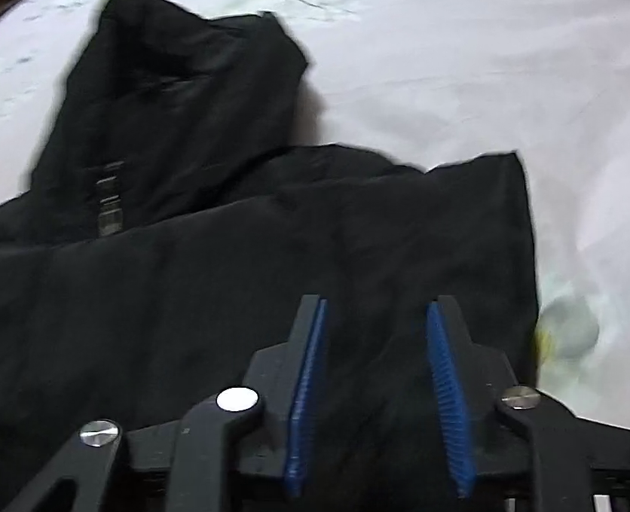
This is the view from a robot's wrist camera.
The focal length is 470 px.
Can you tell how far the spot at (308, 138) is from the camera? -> about 35.2cm
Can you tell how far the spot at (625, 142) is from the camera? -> about 27.5cm
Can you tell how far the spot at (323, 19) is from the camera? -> about 47.0cm
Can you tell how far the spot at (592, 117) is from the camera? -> about 29.5cm
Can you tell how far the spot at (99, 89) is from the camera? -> about 37.6cm
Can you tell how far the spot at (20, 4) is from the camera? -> about 86.0cm
